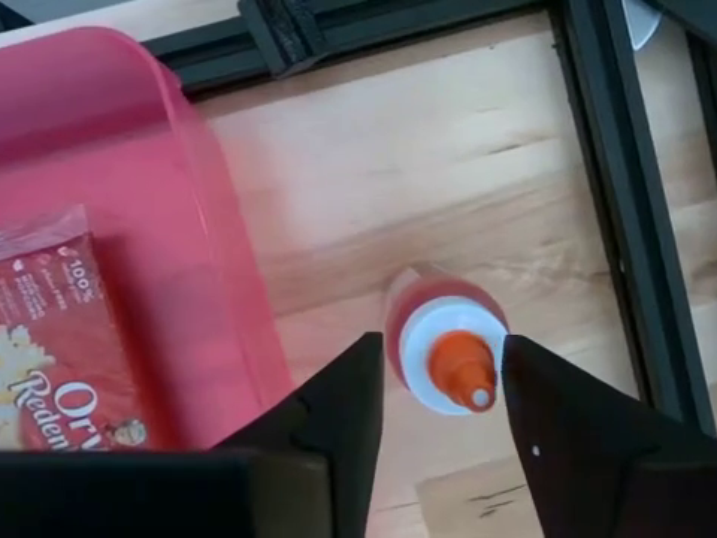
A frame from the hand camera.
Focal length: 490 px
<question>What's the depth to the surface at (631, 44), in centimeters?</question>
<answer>18.2 centimeters</answer>
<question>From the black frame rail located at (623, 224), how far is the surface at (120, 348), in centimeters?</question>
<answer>20.8 centimeters</answer>
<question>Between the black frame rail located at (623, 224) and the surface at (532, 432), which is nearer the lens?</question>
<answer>the surface at (532, 432)</answer>
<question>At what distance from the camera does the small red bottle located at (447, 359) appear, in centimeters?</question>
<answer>10.6 centimeters</answer>
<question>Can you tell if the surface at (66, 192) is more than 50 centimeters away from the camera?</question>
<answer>no</answer>
